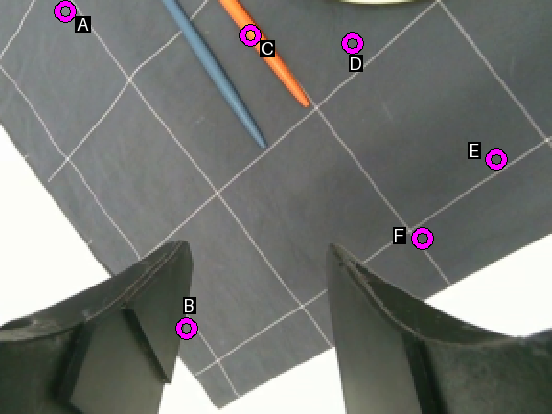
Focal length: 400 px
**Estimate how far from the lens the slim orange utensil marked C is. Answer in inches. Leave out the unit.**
9.6

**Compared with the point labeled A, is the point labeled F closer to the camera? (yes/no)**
Yes

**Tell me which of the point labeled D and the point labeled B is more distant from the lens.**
point labeled B

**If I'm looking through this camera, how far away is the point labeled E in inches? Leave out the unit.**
8.7

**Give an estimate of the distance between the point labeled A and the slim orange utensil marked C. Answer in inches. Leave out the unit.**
5.6

